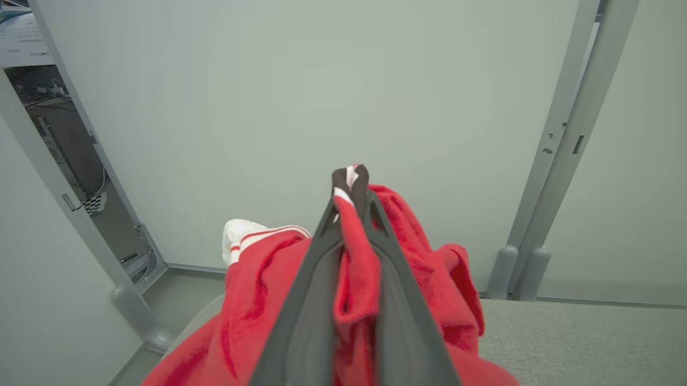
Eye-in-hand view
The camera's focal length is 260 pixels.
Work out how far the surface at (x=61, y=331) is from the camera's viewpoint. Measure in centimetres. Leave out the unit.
41.9
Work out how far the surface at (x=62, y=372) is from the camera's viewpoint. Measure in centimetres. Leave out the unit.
41.9
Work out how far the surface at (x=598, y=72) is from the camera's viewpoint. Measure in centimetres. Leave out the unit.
38.7
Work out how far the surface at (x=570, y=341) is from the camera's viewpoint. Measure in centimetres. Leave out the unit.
28.2
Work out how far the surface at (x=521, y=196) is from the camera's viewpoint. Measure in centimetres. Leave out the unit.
50.3
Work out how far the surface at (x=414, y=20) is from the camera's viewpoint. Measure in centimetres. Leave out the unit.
39.6
